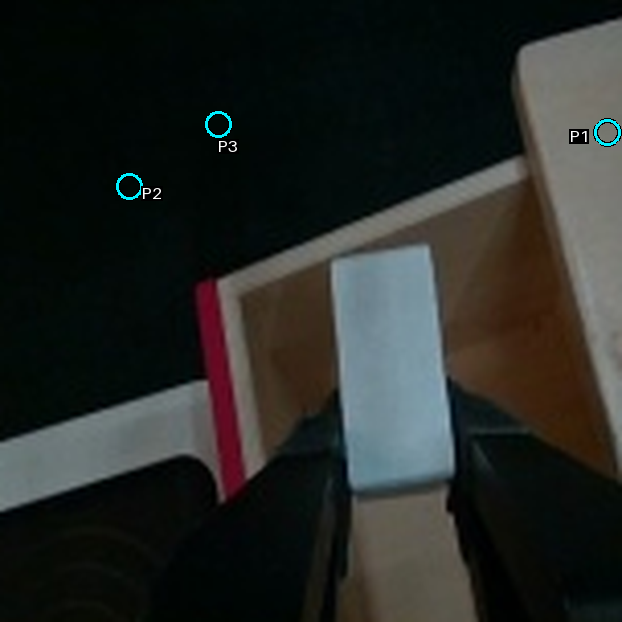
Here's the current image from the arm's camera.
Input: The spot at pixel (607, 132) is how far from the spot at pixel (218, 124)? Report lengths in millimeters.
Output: 189
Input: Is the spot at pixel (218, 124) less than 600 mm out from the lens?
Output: Yep
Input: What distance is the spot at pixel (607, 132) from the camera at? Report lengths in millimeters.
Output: 175
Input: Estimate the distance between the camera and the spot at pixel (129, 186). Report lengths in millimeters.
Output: 311
